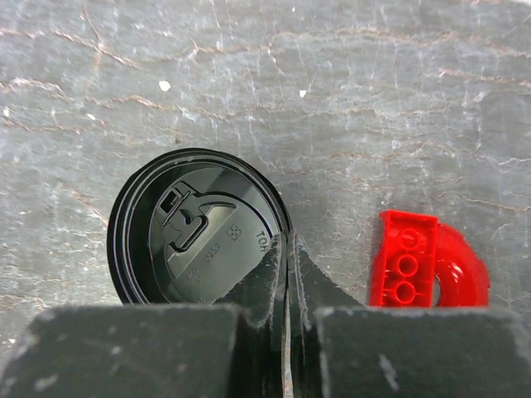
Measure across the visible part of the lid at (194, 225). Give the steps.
Real size ≈ 8.5 cm
Edge pixels: (108, 225), (290, 225)
Size in pixels = 290 − 108 = 182 px
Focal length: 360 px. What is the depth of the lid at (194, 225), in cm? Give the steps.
Distance from the camera = focal length × real size / size in pixels = 360 × 8.5 / 182 = 16.8 cm
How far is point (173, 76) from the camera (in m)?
0.26
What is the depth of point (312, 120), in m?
0.25
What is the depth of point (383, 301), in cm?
21.9
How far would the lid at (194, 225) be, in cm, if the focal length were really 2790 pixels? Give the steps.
Distance from the camera = focal length × real size / size in pixels = 2790 × 8.5 / 182 = 130.3 cm
